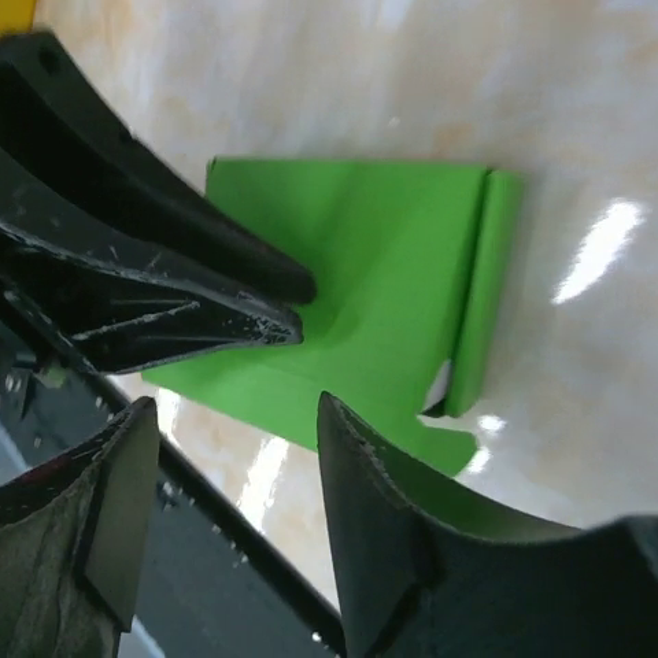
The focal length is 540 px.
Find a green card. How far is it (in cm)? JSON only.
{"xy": [403, 240], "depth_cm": 17.4}
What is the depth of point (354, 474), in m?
0.098
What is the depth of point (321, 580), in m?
0.260
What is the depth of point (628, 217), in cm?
16.0
